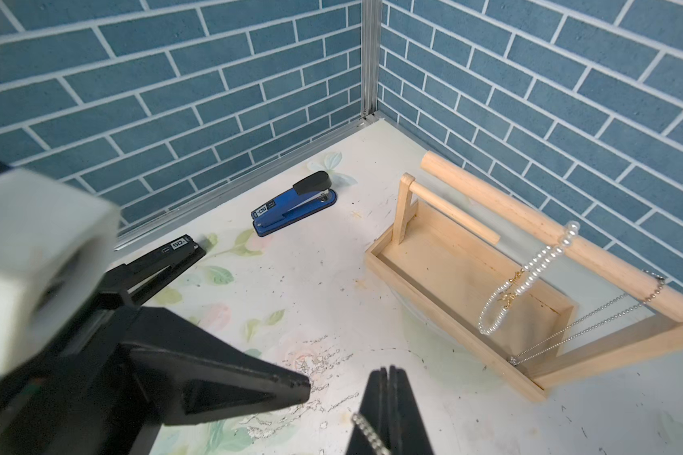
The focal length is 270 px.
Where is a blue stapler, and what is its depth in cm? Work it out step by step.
Location: (311, 195)
Edge pixels: (253, 221), (330, 185)
Span in the image = sqrt((330 - 253)^2 + (221 - 185)^2) = 85 px
Real span: about 14.4 cm
Distance from the camera = focal length * real span / span in the image = 270 * 14.4 / 85 = 45.7 cm
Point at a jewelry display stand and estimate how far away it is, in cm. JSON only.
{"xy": [433, 255], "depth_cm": 48.8}
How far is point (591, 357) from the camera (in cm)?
26.5
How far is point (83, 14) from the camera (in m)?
0.329
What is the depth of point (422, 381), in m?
0.374
